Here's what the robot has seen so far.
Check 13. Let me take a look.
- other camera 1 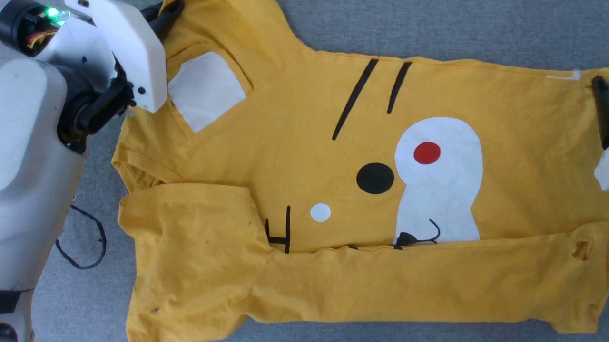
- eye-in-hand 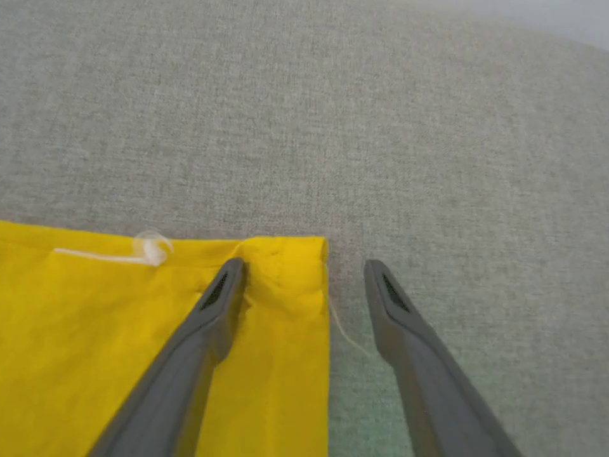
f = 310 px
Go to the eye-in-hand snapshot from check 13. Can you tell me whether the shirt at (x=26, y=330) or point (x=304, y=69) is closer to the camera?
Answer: That would be the shirt at (x=26, y=330).
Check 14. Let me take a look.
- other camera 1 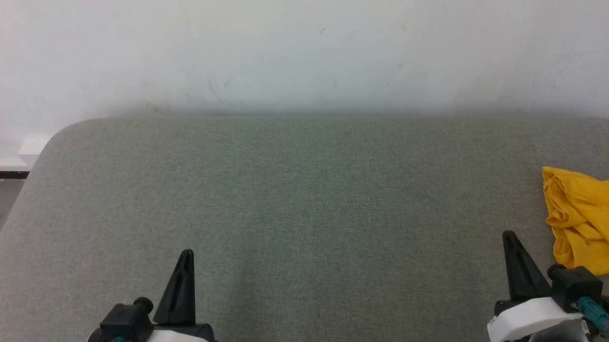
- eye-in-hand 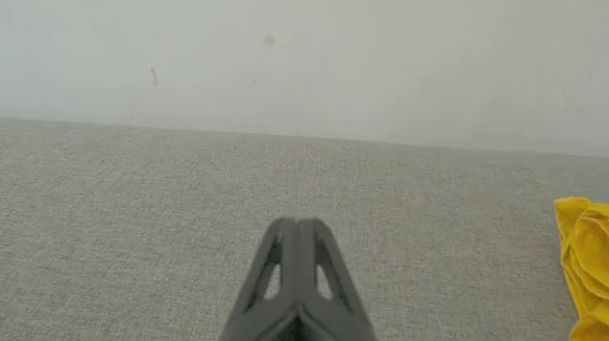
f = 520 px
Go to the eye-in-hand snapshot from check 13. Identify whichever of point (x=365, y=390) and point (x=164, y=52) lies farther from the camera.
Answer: The farther one is point (x=164, y=52).
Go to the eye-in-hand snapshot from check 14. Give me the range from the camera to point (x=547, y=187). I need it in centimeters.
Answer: Somewhere near 35.4 cm.
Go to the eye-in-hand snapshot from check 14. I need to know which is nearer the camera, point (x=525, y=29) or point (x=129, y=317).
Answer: Point (x=129, y=317), I think.
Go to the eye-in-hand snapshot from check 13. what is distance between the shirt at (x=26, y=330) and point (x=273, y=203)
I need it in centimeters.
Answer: About 8.1 cm, straight-line.
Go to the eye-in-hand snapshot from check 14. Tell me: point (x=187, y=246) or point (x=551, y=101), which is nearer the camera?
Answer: Closer: point (x=187, y=246)
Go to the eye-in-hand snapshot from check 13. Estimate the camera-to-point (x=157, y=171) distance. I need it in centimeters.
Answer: Roughly 10.8 cm.
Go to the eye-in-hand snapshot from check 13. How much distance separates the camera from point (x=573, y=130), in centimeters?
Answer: I'd say 15.4 cm.
